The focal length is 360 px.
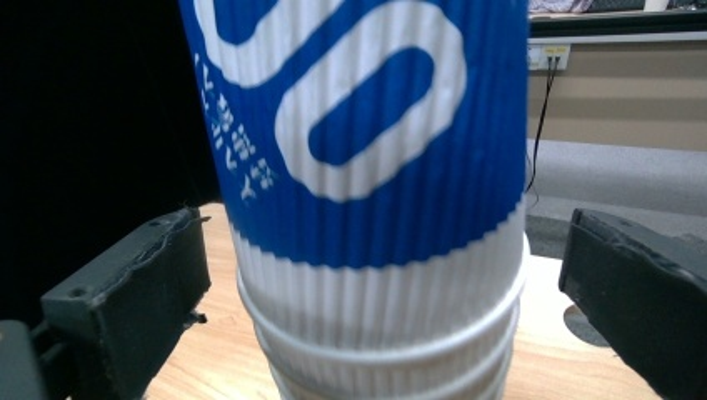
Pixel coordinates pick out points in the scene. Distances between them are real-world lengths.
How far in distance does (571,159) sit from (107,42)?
2070 mm

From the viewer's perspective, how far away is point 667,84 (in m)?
1.147

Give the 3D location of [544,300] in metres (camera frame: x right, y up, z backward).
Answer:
(0.194, -0.103, -0.365)

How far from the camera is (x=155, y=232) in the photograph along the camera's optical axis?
0.248 ft

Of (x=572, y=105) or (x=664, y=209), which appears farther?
(x=664, y=209)

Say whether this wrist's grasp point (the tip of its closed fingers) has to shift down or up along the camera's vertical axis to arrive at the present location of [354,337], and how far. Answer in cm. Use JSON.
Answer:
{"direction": "down", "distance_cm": 2.3}

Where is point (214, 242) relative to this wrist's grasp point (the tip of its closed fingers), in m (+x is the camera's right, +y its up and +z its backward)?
(-0.205, -0.054, -0.401)

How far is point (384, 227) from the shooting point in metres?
0.067

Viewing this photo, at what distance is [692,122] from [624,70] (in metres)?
0.282

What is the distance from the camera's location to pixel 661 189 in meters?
1.609

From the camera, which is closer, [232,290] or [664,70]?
[232,290]

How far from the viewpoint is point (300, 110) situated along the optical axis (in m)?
0.060

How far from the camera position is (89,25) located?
0.968 m

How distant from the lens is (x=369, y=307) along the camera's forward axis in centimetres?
7.2

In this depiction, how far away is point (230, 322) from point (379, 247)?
36.8 centimetres

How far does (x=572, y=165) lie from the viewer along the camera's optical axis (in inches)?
72.76

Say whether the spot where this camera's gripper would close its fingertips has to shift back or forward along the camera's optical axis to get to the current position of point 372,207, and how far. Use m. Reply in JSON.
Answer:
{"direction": "back", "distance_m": 0.047}

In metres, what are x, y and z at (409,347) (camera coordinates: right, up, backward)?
(0.012, -0.032, -0.078)

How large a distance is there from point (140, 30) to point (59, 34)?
241 millimetres

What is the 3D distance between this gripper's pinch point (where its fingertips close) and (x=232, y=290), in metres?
0.363

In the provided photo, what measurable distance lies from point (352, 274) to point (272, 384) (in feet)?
0.990

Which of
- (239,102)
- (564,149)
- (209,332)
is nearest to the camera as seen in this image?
(239,102)

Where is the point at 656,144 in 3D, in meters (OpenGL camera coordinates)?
(1.048, 0.191, -1.241)

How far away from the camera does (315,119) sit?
6.0 centimetres

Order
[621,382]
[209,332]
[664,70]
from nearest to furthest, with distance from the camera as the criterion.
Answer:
[621,382]
[209,332]
[664,70]

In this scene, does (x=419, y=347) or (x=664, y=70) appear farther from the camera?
(x=664, y=70)

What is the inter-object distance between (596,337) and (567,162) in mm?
1829
